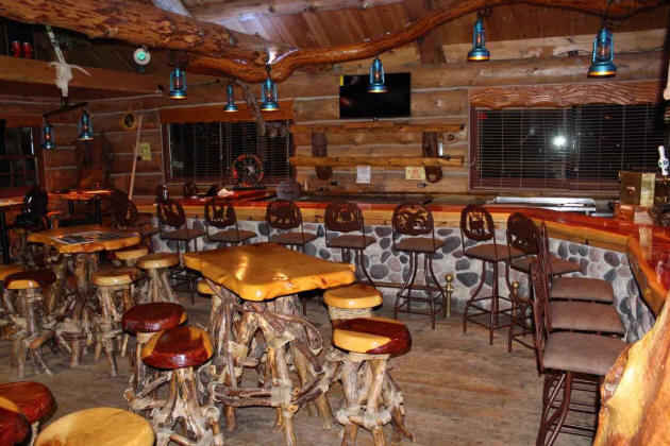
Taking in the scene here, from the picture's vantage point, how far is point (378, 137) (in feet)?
25.6

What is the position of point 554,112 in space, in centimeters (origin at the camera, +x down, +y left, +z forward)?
(-140, -276, 703)

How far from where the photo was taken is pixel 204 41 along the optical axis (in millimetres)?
5336

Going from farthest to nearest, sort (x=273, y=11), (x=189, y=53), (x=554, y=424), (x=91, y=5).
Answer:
1. (x=273, y=11)
2. (x=189, y=53)
3. (x=91, y=5)
4. (x=554, y=424)

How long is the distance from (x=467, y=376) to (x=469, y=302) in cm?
102

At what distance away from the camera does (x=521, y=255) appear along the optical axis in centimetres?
463

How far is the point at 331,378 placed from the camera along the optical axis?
3.26 meters

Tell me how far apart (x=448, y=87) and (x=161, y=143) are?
4.97 meters

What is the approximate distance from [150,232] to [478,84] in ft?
14.5

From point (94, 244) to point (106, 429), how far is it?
2.72 m

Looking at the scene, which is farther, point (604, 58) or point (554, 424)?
point (604, 58)

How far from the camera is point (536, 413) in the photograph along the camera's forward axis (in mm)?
3426

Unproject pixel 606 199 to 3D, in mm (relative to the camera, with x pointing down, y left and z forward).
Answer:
(-290, -3291, 6770)

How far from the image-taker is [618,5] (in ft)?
18.7

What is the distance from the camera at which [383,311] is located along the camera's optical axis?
18.4 feet

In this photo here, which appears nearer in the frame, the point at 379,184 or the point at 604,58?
the point at 604,58

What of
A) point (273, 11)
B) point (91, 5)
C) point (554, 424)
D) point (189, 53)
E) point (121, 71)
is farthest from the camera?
point (121, 71)

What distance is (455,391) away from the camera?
3764mm

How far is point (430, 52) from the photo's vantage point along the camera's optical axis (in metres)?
7.21

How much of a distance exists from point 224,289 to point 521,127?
5120 millimetres

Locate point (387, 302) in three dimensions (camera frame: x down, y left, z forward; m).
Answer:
(0.83, -0.55, 5.88)

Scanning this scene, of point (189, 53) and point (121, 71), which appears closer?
point (189, 53)

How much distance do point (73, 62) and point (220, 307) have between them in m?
8.14
